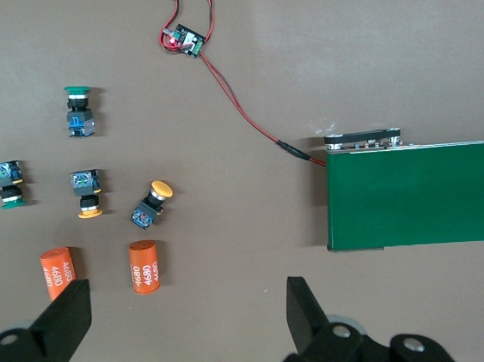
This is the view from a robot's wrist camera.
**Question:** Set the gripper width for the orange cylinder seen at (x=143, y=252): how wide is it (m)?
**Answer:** Close to 0.04 m.

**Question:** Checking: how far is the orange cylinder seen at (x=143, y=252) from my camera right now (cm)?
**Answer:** 55 cm from the camera.

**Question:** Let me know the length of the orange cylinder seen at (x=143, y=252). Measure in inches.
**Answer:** Probably 3 in.

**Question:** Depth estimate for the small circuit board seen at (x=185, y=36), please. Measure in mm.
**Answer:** I'd estimate 516 mm.

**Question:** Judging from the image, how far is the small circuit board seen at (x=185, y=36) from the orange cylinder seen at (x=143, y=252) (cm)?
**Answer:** ~35 cm

